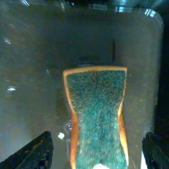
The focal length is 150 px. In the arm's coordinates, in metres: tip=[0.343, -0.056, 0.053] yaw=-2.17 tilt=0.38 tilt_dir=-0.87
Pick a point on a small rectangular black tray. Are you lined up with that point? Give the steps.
Small rectangular black tray: at (16, 71)
Where the gripper would land: (93, 124)
Gap right in the picture ≈ -0.069 m
Gap up in the picture ≈ 0.041 m
Picture right, in the arm's axes = (cos(yaw), sin(yaw)) = (cos(-2.17), sin(-2.17)) = (-0.564, -0.826)
Picture up, in the arm's axes = (-sin(yaw), cos(yaw)) = (0.826, -0.564)
Move = gap right × picture right + gap up × picture up = -0.069 × (-0.564, -0.826) + 0.041 × (0.826, -0.564) = (0.073, 0.034) m
Goal = tip + move = (0.343, -0.056) + (0.073, 0.034) = (0.416, -0.022) m
Distance to move = √(0.073² + 0.034²) = 0.081 m
Lined up (within 0.02 m)? 0.081 ≥ 0.02, so no
